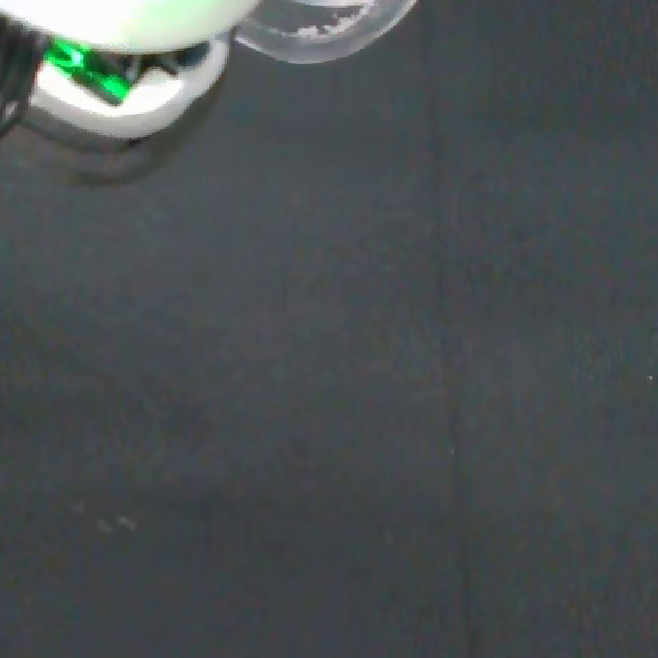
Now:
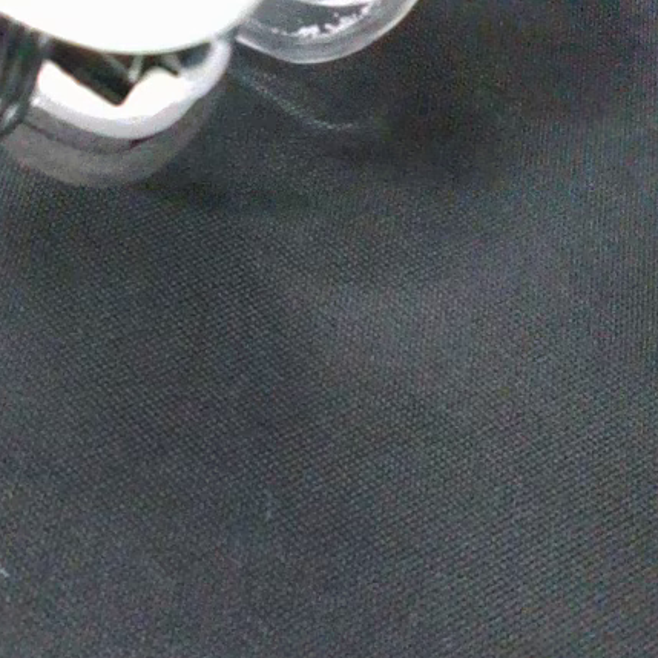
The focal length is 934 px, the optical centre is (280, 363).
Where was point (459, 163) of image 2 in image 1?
[311, 333]
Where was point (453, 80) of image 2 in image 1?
[305, 296]
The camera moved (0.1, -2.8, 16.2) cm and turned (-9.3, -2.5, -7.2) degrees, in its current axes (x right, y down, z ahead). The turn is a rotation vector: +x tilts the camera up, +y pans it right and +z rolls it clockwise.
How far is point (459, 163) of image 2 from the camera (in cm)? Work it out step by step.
Match in image 1: (311, 333)
Lens distortion: small
Corrected for the turn = (311, 333) rotated by (9.3, 2.5, 7.2) degrees = (366, 186)
Parallax in x = 366 - 459 = -93 px
Pixels from centre = 366 - 280 = 86 px
Depth = (focal length * move right - pixels from centre * move ahead) / parallax = (934 * 0.1 - 86 * 16.2) / (-93) = (93.4 - 1393.2) / (-93) = -1299.8 / (-93) = 14.0 cm
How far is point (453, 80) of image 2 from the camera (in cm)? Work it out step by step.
Match in image 1: (305, 296)
Lens distortion: small
Corrected for the turn = (305, 296) rotated by (9.3, 2.5, 7.2) degrees = (365, 147)
Parallax in x = 365 - 453 = -88 px
Pixels from centre = 365 - 280 = 85 px
Depth = (focal length * move right - pixels from centre * move ahead) / parallax = (934 * 0.1 - 85 * 16.2) / (-88) = (93.4 - 1377) / (-88) = -1283.6 / (-88) = 14.6 cm
